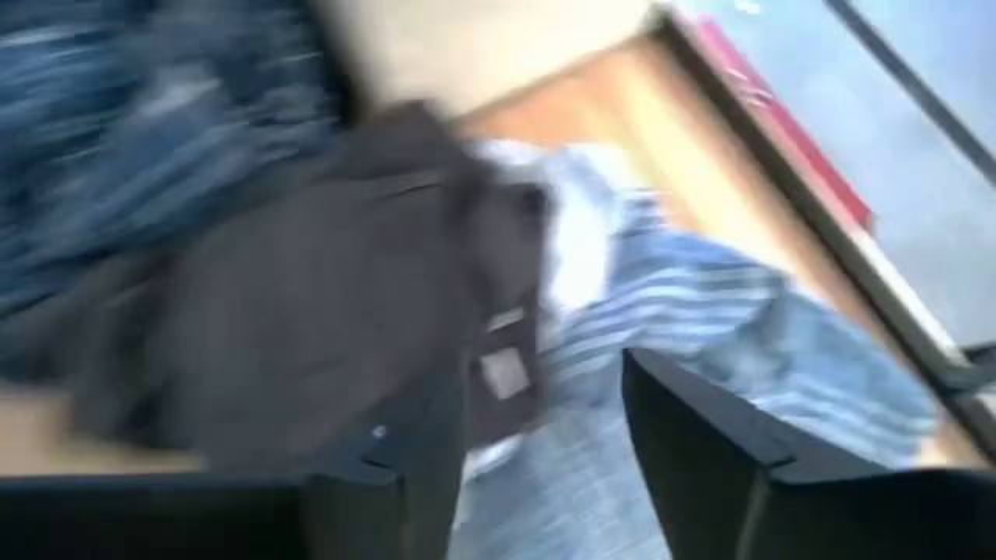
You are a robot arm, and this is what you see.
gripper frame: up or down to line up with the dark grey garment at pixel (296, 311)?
down
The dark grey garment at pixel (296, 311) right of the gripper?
no
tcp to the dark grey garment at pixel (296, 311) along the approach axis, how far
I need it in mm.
197 millimeters
